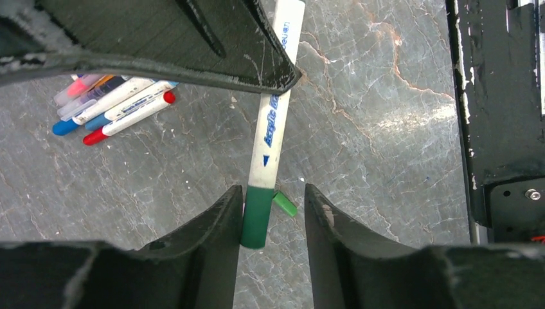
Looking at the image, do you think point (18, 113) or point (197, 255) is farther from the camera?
point (18, 113)

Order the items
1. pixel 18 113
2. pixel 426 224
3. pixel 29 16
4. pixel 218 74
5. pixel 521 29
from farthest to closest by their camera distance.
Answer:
1. pixel 18 113
2. pixel 426 224
3. pixel 521 29
4. pixel 218 74
5. pixel 29 16

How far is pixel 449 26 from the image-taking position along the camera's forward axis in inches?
9.60

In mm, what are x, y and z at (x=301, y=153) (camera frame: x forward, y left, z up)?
(293, -26, 2)

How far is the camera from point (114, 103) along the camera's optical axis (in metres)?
0.292

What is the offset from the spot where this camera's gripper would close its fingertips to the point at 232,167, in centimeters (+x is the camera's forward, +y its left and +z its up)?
(15.8, 4.6, 0.5)

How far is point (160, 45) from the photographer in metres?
0.085

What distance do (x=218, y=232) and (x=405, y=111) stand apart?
0.787 feet

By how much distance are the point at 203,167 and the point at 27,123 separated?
21.9 centimetres

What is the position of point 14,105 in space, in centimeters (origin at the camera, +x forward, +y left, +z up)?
(32.2, 30.7, 5.8)

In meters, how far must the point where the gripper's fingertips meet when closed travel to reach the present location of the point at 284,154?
0.148

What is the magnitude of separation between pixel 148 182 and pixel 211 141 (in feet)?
0.313

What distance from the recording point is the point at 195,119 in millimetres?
298

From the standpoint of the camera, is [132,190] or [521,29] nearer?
[521,29]

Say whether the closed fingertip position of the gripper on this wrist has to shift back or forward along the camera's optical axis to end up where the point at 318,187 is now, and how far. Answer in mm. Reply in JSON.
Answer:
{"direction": "forward", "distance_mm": 151}

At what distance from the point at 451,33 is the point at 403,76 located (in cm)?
5.2

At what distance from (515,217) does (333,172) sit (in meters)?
0.185

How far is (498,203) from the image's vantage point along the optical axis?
0.898ft

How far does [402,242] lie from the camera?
305 mm

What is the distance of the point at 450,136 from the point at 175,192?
0.301 m

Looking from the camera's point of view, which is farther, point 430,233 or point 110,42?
point 430,233

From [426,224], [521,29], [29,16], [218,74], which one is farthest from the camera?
[426,224]

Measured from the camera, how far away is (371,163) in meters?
0.286

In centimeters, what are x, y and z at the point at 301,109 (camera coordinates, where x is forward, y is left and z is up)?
(28.0, -2.4, 4.6)

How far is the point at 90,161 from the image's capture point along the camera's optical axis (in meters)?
0.329

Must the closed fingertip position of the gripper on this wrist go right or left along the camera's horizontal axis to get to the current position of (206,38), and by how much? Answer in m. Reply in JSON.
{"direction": "left", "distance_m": 0.022}

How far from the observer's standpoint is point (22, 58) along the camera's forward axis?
2.45 inches
